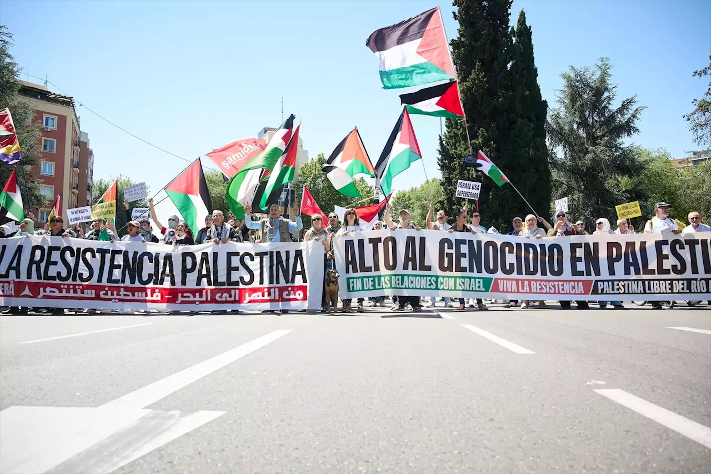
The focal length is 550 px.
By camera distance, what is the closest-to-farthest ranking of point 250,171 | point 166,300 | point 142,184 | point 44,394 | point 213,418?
point 213,418 < point 44,394 < point 166,300 < point 250,171 < point 142,184

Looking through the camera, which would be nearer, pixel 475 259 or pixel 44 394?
pixel 44 394

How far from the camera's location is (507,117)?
108 ft

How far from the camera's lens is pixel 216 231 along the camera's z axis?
13.1 metres

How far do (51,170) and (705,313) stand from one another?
6617cm

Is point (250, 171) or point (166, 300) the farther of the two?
point (250, 171)

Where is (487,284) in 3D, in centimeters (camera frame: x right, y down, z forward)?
(300, 108, 1262)

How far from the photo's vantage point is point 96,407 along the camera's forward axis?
11.2 ft

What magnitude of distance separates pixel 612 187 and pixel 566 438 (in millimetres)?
43666

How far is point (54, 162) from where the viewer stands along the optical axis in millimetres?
62188

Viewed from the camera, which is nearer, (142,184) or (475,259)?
(475,259)

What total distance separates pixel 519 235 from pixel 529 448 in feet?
37.1

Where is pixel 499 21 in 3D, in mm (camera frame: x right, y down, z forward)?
(8714, -13030, 33500)

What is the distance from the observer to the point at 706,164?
3238cm

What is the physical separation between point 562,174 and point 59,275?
38.2 meters

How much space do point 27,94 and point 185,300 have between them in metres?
59.4

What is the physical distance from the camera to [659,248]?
41.2 feet

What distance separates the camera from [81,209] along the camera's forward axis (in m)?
19.2

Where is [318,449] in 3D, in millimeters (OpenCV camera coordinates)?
(-178, 1025, 2676)

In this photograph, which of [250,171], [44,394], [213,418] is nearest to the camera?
[213,418]

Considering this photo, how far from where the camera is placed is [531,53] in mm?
36781

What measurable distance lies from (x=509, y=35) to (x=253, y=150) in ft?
73.3

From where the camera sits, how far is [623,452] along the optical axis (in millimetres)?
2568
